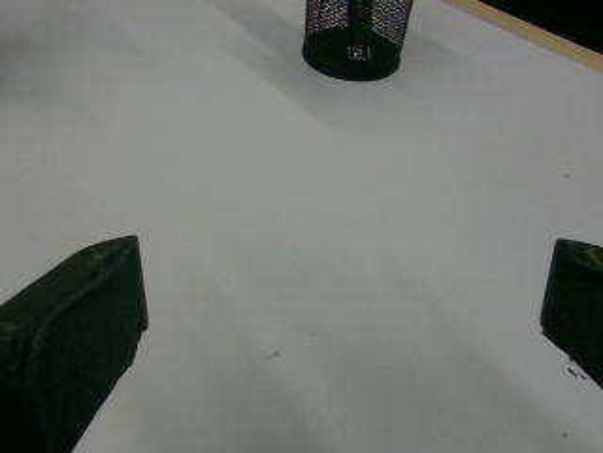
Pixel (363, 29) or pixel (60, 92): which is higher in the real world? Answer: pixel (363, 29)
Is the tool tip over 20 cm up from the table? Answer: no
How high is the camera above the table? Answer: approx. 16.6 cm
